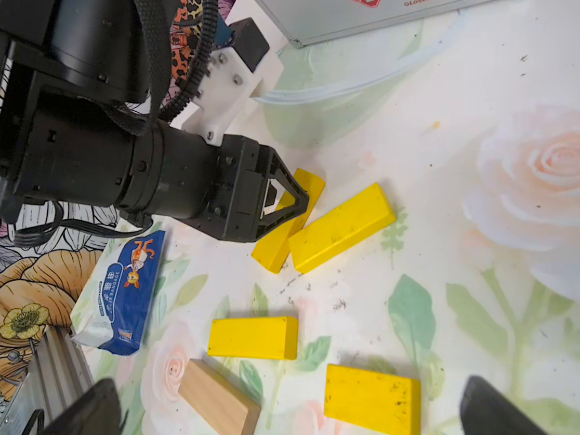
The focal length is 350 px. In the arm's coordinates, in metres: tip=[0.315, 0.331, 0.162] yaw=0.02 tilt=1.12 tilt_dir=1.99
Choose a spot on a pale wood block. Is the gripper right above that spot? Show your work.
Pale wood block: pixel (216, 399)
Going straight down, the gripper lands at: (461, 399)
Offset right in the image ≈ -0.193 m
Offset up in the image ≈ 0.000 m
Image right, in the arm's axes = (cos(yaw), sin(yaw)) = (cos(0.02), sin(0.02)) = (1.000, 0.020)
Image up, in the arm's axes = (-sin(yaw), cos(yaw)) = (-0.020, 1.000)
Move = offset right × image right + offset up × image up = -0.193 × (1.000, 0.020) + 0.000 × (-0.020, 1.000) = (-0.193, -0.004) m
Target = tip + move = (0.315, 0.331) + (-0.193, -0.004) = (0.122, 0.327) m
Length of the move = √((-0.193)² + (-0.004)²) = 0.193 m
Lined up (within 0.02 m)? 0.193 ≥ 0.02, so no
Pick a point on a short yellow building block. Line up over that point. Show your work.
Short yellow building block: pixel (261, 338)
Going straight down, the gripper lands at: (461, 399)
Offset right in the image ≈ -0.144 m
Offset up in the image ≈ 0.041 m
Image right, in the arm's axes = (cos(yaw), sin(yaw)) = (cos(0.02), sin(0.02)) = (1.000, 0.020)
Image up, in the arm's axes = (-sin(yaw), cos(yaw)) = (-0.020, 1.000)
Move = offset right × image right + offset up × image up = -0.144 × (1.000, 0.020) + 0.041 × (-0.020, 1.000) = (-0.145, 0.038) m
Target = tip + move = (0.315, 0.331) + (-0.145, 0.038) = (0.170, 0.369) m
Length of the move = √((-0.145)² + 0.038²) = 0.150 m
Lined up already (within 0.02 m)? 0.150 ≥ 0.02, so no
